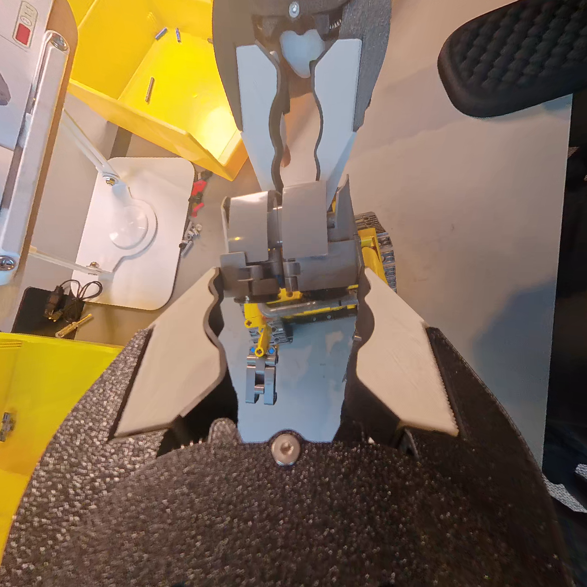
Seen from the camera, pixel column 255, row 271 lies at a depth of 0.135 m.
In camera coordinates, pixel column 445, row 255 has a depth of 0.282 m.
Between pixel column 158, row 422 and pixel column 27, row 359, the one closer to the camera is pixel column 158, row 422.
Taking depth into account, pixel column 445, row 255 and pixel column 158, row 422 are 0.313 m apart.
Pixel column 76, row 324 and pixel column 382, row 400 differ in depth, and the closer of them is pixel column 382, row 400.
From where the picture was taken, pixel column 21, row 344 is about 0.365 m away.
